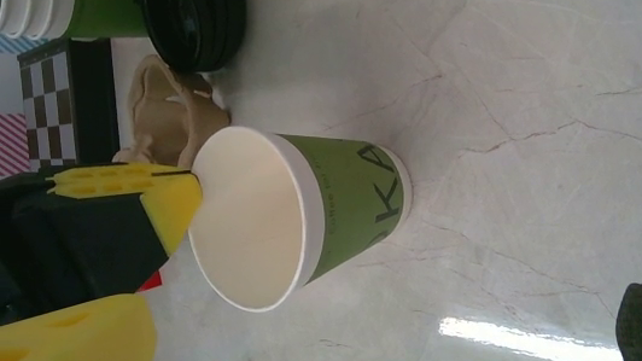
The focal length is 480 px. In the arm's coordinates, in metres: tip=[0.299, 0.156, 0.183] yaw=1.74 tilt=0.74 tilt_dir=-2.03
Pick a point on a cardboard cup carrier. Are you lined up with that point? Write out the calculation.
Cardboard cup carrier: pixel (164, 100)
Going straight down, the gripper lands at: (599, 193)
Gap right in the picture ≈ -0.362 m
Gap up in the picture ≈ 0.055 m
Picture right, in the arm's axes = (cos(yaw), sin(yaw)) = (cos(1.74), sin(1.74)) = (-0.168, 0.986)
Picture up, in the arm's axes = (-sin(yaw), cos(yaw)) = (-0.986, -0.168)
Move = gap right * picture right + gap up * picture up = -0.362 * (-0.168, 0.986) + 0.055 * (-0.986, -0.168) = (0.007, -0.366) m
Target = tip + move = (0.299, 0.156) + (0.007, -0.366) = (0.306, -0.210) m
Length of the move = sqrt(0.007^2 + (-0.366)^2) = 0.366 m
Lined up (within 0.02 m)? 0.366 >= 0.02, so no
